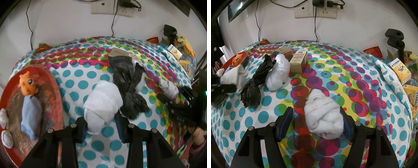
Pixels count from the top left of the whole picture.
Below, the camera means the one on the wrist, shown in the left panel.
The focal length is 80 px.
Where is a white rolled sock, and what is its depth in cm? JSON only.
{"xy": [102, 103], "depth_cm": 9.2}
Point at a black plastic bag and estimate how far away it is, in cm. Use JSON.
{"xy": [129, 90], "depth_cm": 14.8}
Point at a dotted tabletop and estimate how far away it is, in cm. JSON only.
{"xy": [77, 77], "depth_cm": 19.3}
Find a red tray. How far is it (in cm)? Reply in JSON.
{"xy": [54, 90], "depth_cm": 13.1}
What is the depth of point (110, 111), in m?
0.091
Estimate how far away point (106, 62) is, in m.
0.221
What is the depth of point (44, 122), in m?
0.133
